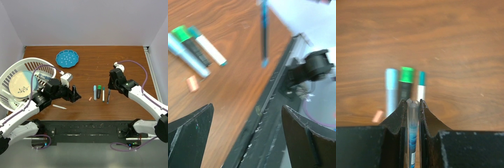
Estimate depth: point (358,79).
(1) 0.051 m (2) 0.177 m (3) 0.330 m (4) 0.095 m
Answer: 3
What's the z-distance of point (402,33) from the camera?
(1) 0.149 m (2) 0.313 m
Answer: 2
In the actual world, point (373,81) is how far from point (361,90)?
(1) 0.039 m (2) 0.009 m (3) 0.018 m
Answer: 1
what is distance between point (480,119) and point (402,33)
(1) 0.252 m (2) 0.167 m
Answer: 1
